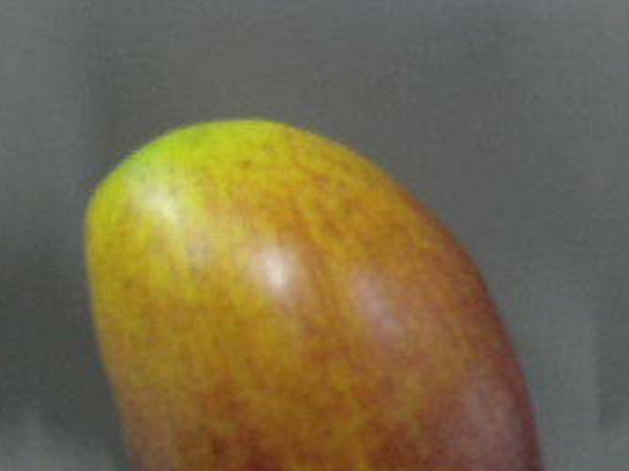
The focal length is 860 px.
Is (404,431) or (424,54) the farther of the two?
(424,54)

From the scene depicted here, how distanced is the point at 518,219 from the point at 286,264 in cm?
6.5

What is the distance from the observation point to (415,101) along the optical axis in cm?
15.5

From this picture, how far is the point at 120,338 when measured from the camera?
0.399 feet

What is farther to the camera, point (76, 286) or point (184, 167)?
point (76, 286)

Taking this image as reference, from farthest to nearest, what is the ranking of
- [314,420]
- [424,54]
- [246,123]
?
[424,54], [246,123], [314,420]

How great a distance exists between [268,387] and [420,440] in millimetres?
21

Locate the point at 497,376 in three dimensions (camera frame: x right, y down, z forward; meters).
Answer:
(0.026, 0.020, 0.121)

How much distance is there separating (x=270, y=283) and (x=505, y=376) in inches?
1.45

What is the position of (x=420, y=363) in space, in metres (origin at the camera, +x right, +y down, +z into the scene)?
(0.014, 0.017, 0.114)

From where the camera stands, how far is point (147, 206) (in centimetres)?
12.1

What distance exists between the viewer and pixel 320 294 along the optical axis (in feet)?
0.370

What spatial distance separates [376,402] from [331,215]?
26 millimetres

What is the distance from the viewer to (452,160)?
6.23 inches

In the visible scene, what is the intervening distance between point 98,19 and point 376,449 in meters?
0.087

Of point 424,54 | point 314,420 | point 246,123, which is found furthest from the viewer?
point 424,54

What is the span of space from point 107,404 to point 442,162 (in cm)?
7.9

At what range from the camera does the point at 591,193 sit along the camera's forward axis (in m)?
0.162

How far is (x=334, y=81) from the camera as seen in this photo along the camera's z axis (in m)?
0.153

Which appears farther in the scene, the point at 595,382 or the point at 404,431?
the point at 595,382

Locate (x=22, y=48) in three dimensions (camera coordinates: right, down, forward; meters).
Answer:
(-0.050, -0.032, 0.148)

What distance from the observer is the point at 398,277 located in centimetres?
11.7

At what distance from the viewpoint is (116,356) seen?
123 millimetres
